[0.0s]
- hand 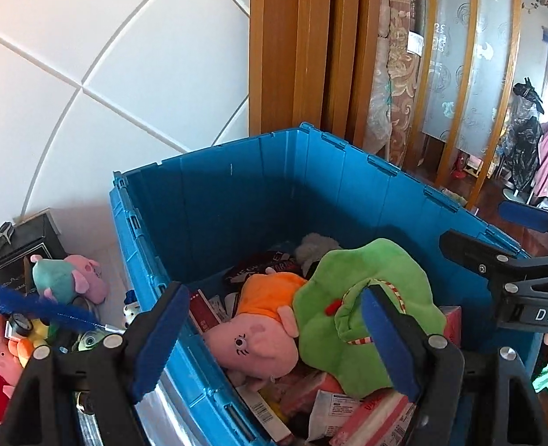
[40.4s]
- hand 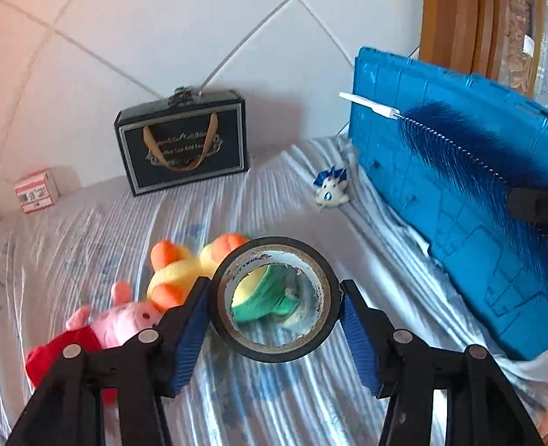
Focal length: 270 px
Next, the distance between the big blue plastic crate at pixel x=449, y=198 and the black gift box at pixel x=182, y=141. 48.8 cm
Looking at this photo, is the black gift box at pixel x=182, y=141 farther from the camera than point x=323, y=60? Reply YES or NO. NO
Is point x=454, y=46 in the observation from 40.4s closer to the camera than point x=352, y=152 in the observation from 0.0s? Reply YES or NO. NO
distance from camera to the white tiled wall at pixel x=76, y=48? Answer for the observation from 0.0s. 36.7 cm
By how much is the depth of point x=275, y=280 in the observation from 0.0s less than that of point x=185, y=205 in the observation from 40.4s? 13.3 cm
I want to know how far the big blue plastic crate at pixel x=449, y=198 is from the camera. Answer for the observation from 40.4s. 29.9 cm
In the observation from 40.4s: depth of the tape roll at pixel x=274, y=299 30.6 cm
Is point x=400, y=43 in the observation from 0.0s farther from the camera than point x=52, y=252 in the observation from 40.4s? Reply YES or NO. YES
